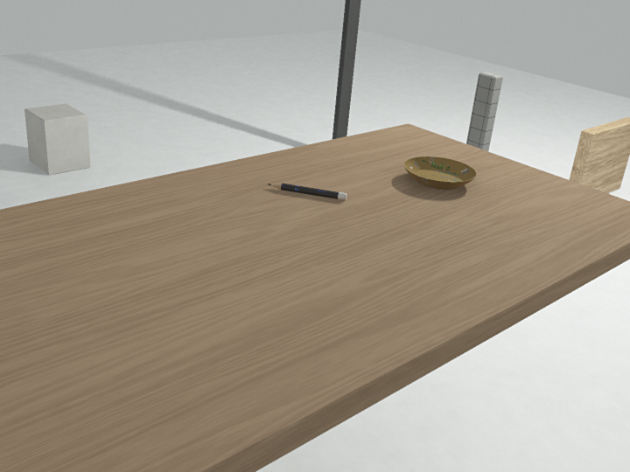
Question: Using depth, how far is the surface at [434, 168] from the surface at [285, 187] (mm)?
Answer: 273 millimetres.

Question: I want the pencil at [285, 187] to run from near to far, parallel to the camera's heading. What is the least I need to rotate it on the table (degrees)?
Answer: 79°.

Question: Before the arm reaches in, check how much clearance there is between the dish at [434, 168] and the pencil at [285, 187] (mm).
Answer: 127 millimetres.

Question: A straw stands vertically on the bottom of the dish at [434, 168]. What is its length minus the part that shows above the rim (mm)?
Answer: 16 millimetres.

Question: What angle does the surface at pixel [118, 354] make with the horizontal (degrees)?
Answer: 0°.

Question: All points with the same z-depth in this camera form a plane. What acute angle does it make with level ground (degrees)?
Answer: 65°.

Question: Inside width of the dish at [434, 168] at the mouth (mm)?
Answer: 111 millimetres.

